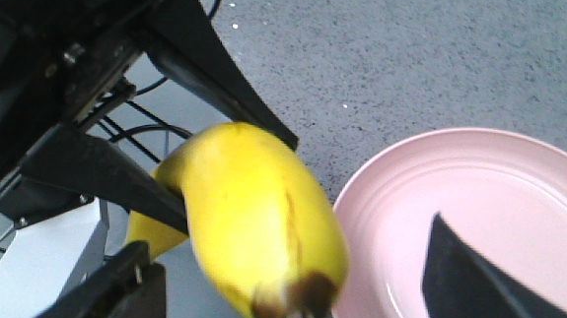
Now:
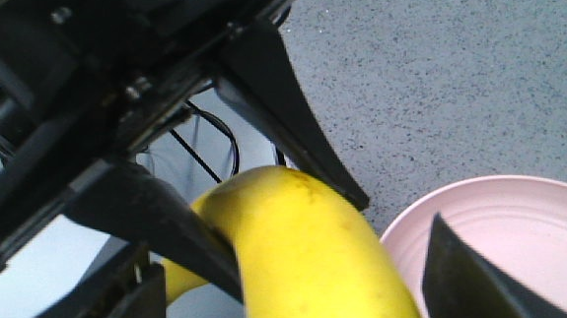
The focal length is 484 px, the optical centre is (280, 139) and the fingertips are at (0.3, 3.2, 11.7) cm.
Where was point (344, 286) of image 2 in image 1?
[256, 174]
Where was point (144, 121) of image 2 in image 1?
[88, 93]
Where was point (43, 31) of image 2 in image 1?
out of view
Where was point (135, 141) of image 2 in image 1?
[82, 111]
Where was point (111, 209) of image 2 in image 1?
[66, 164]
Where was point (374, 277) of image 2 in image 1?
[280, 167]
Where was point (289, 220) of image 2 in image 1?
[220, 149]
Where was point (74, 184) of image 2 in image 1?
[29, 150]
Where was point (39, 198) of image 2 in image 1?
[1, 169]
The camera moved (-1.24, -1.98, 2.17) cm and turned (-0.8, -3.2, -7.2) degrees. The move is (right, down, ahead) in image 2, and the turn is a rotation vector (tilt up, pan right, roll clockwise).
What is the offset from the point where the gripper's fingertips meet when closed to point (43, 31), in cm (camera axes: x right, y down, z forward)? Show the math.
Same point in image 1: out of view, so can't triangulate
Depth ~ 13.9 cm
Right of the camera = (x - centre x) * depth / focal length = (43 - 280) * 13.9 / 484 = -6.8 cm
Down from the camera = (y - centre y) * depth / focal length = (31 - 139) * 13.9 / 484 = -3.1 cm
Offset = (right, down, depth) - fingertips = (-6.8, -3.1, 13.9) - (0.3, 3.2, 11.7) = (-7.1, -6.3, 2.2) cm
Between the fingers? no
